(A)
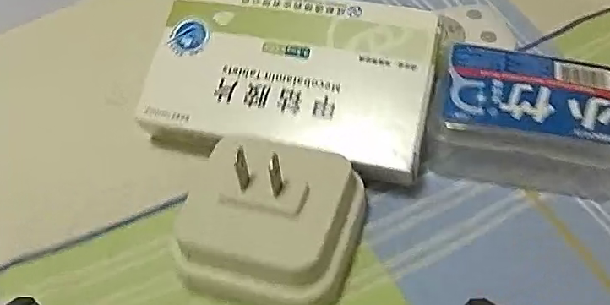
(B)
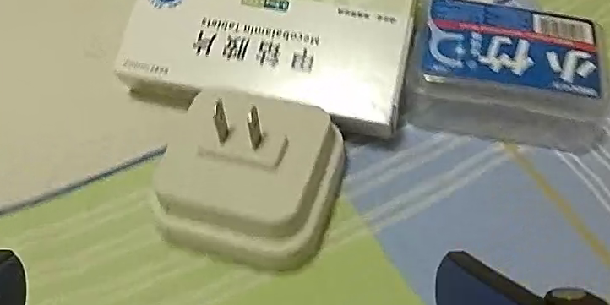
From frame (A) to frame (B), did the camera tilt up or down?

down

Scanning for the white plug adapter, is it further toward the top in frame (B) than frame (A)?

yes

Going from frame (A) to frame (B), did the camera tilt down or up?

down

